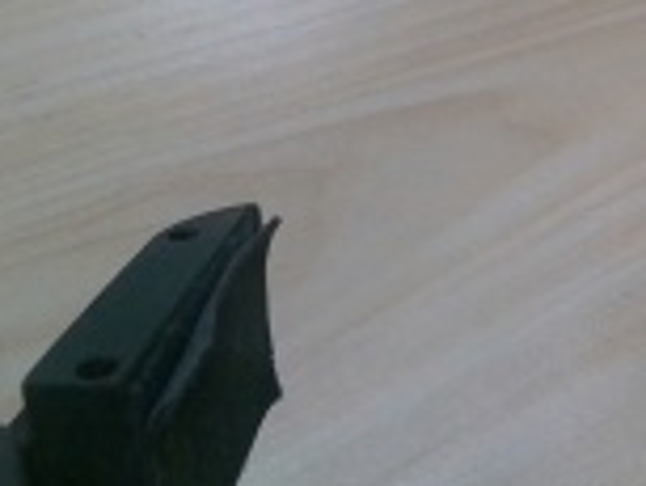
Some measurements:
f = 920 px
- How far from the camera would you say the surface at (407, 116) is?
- Roughly 0.203 meters.
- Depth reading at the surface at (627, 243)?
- That's 0.185 meters.
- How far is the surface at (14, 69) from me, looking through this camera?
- 0.206 meters.
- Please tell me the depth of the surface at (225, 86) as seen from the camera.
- Roughly 0.205 meters.
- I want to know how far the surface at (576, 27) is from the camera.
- The depth is 0.222 meters.
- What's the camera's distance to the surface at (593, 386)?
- Depth: 0.166 meters.
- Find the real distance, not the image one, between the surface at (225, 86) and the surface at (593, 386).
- That's roughly 0.101 meters.
